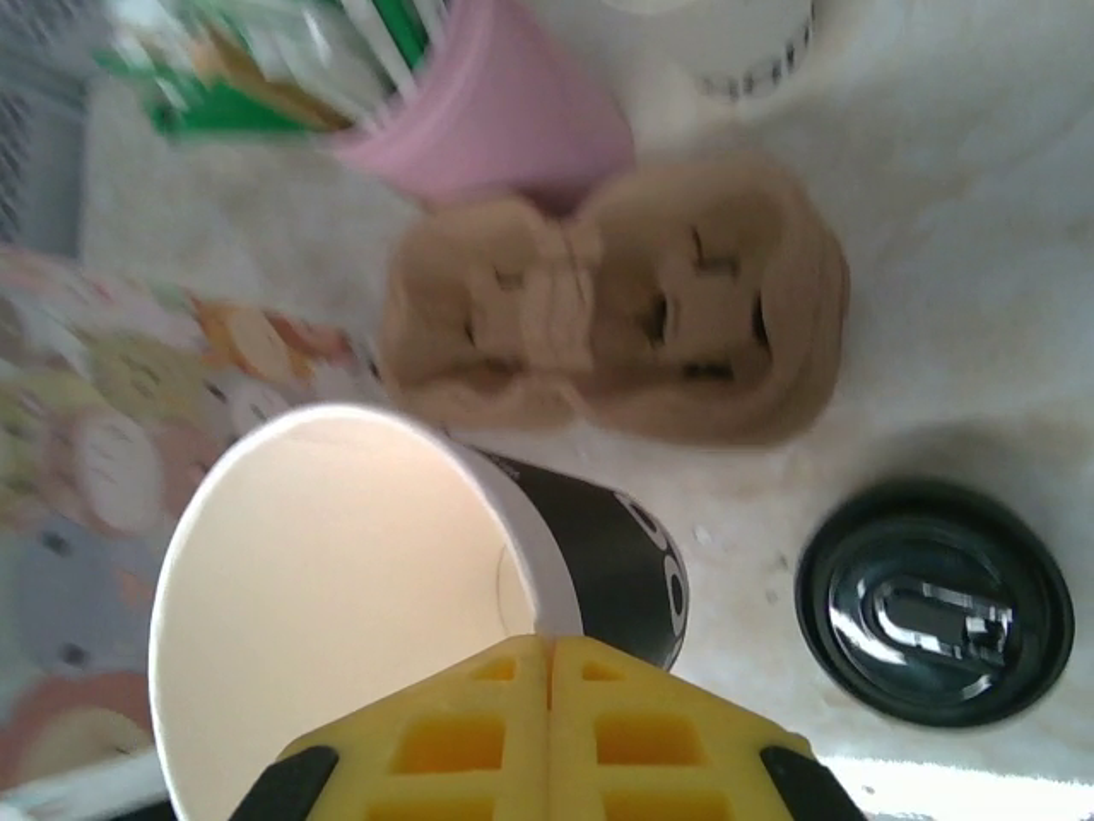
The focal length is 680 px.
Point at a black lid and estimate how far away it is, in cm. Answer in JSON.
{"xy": [935, 614], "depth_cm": 23.2}
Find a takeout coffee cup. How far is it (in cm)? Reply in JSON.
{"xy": [354, 551], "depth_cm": 15.5}
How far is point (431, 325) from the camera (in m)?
0.347
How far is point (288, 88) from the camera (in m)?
0.228
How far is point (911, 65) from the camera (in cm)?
30.9
